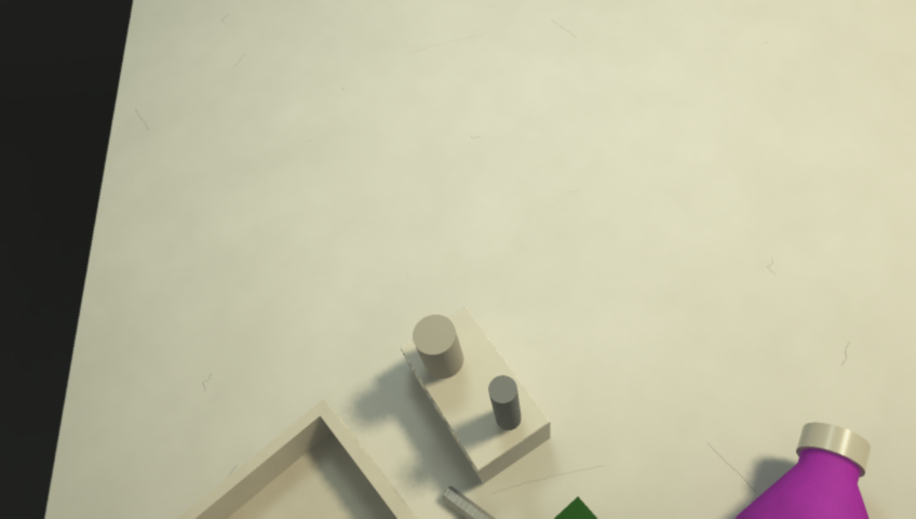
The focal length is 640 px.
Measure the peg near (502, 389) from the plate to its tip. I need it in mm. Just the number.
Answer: 45
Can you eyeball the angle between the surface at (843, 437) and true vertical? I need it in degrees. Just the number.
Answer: 86
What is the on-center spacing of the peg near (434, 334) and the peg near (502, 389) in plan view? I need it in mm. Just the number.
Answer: 50
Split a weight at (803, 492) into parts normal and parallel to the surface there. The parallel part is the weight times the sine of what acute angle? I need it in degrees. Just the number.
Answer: 41
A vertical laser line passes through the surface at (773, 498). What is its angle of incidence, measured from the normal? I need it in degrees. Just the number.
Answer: 61
